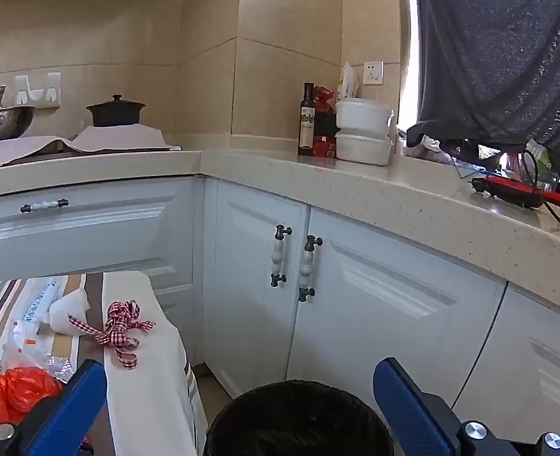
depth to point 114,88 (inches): 43.6
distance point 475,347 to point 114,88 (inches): 54.5
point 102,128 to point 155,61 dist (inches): 21.2
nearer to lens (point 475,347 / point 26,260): point 475,347
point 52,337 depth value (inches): 11.4
